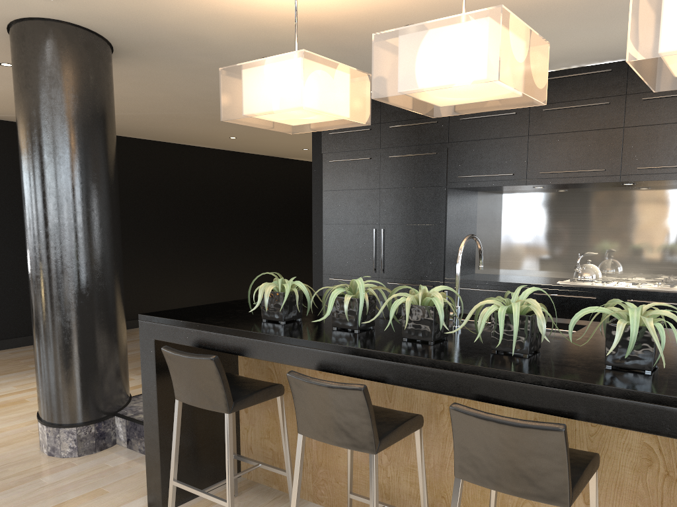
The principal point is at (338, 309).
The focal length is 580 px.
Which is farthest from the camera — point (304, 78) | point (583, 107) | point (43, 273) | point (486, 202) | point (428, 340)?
point (486, 202)

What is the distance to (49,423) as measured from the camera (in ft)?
12.6

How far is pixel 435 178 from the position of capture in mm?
5313

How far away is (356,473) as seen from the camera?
3.03 meters

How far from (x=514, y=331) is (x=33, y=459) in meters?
3.30

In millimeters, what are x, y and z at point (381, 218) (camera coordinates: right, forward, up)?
(423, 5701, 885)

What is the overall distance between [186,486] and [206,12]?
2.62 m

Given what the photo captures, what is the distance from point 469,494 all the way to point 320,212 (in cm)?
404

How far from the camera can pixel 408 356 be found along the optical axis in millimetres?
2085

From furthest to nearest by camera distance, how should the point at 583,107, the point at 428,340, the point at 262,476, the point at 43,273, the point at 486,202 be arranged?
the point at 486,202
the point at 583,107
the point at 43,273
the point at 262,476
the point at 428,340

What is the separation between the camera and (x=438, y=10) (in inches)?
131

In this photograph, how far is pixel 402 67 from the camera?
2.30 metres

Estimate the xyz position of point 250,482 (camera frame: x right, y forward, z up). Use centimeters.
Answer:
(-53, 348, -104)

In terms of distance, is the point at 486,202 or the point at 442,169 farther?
the point at 486,202

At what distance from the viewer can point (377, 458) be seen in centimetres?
220

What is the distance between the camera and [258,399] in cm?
279

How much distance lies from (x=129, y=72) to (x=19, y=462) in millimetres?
3076

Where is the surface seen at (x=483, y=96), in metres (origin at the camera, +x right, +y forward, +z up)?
(0.62, 2.49, 0.91)

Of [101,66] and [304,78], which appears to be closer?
[304,78]

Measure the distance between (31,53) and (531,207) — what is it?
13.8 ft

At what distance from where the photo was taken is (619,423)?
1691 millimetres

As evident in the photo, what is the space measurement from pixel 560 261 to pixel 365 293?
3.50 meters

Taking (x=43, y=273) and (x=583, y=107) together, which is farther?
(x=583, y=107)
